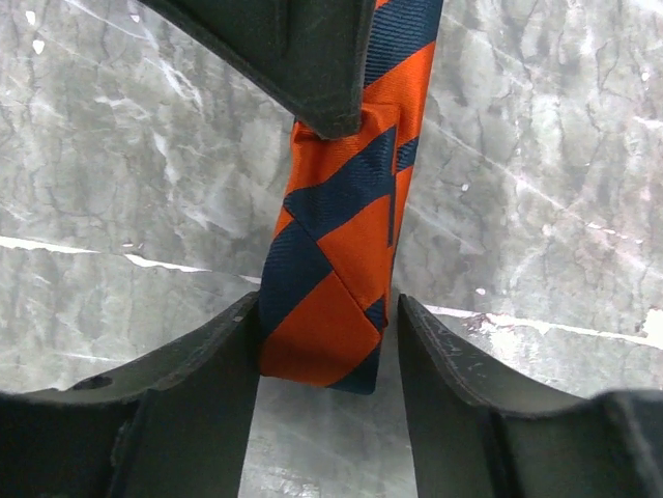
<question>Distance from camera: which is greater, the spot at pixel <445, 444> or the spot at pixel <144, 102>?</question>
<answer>the spot at pixel <144, 102></answer>
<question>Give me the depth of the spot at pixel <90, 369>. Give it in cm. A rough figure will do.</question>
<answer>16 centimetres</answer>
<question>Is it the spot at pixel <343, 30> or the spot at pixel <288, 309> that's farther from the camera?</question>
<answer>the spot at pixel <288, 309></answer>
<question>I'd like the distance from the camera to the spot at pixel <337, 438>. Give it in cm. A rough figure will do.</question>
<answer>15 centimetres</answer>
